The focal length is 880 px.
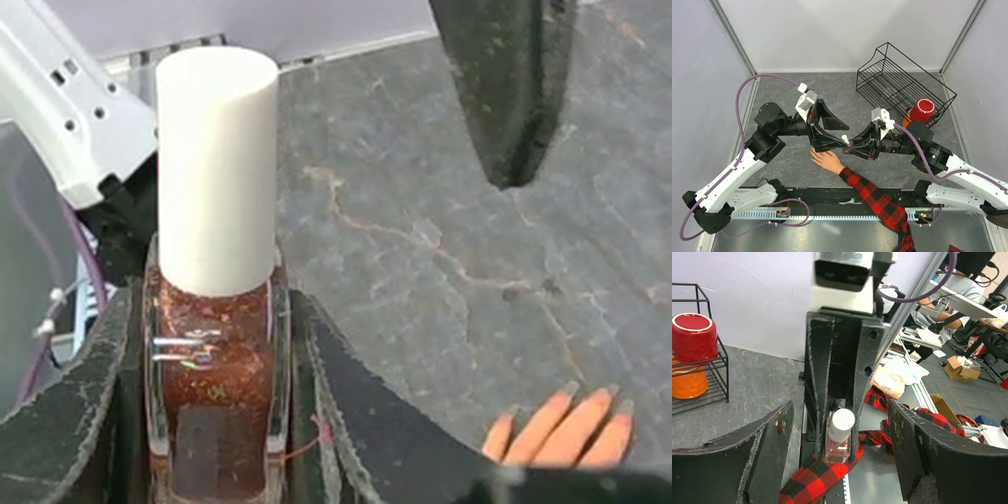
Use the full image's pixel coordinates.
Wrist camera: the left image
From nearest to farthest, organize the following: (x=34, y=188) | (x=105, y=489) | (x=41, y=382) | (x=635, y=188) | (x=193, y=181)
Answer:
1. (x=105, y=489)
2. (x=193, y=181)
3. (x=41, y=382)
4. (x=635, y=188)
5. (x=34, y=188)

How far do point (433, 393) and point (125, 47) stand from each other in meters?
0.46

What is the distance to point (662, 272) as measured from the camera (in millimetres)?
582

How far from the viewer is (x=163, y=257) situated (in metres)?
0.12

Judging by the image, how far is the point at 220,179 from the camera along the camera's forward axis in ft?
0.35

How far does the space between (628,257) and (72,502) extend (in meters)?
0.56

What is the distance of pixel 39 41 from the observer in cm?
44.6

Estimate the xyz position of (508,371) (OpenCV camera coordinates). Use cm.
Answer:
(10.3, 7.1, 55.1)

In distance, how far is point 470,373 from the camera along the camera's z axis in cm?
55.3

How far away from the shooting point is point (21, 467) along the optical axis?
0.08 meters

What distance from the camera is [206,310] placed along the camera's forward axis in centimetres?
11.7

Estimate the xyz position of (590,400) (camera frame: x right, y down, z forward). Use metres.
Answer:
(0.143, 0.083, 0.521)

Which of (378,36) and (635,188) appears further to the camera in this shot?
(378,36)

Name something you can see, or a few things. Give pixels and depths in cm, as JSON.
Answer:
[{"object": "small dark-red glitter bottle", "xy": [213, 416], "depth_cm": 11.7}]

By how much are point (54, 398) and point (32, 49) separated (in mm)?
389

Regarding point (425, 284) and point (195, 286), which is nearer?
point (195, 286)

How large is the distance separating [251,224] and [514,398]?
0.45 meters

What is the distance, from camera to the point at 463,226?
627 millimetres
